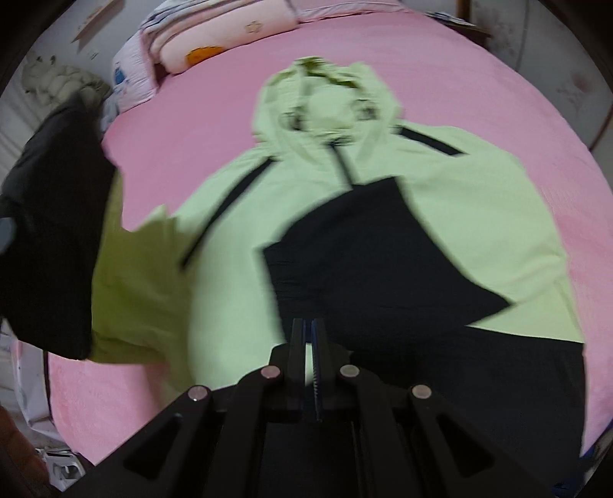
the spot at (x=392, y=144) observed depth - 27.6 cm
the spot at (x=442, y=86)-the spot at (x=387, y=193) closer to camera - The spot at (x=387, y=193)
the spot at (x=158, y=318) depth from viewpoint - 23.9 cm
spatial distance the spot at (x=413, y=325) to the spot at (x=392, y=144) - 23.2 cm
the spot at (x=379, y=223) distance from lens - 24.6 cm
